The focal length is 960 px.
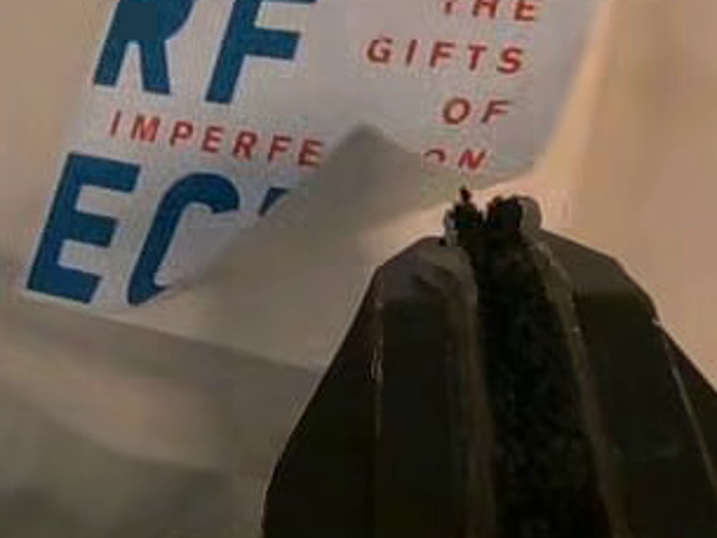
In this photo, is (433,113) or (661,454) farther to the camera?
(433,113)

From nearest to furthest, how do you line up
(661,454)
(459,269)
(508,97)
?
(661,454) → (459,269) → (508,97)

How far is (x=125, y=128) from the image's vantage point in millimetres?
260

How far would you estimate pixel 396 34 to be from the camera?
242mm

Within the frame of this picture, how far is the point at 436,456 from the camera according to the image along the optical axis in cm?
6.5

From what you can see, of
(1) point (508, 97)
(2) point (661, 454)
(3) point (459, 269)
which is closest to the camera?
(2) point (661, 454)

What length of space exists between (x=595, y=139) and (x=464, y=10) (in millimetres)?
49

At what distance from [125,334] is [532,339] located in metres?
0.213

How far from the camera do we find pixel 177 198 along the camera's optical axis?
0.820 ft

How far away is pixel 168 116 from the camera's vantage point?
0.257 meters

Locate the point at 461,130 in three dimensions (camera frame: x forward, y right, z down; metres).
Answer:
(0.232, 0.025, -0.034)

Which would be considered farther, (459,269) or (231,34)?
(231,34)

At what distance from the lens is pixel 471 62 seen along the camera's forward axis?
0.770ft

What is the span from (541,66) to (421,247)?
151 millimetres

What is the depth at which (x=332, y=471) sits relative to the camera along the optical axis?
0.221 ft

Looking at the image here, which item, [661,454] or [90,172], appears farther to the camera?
[90,172]

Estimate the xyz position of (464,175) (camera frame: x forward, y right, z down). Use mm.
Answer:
(230, 26, -23)

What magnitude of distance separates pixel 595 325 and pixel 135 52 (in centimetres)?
21.7

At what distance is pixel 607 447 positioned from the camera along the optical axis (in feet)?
0.213

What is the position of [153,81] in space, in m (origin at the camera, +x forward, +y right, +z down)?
(0.261, -0.057, -0.052)

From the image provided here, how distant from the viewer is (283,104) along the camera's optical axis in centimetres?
24.7

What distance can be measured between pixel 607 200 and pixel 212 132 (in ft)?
0.346
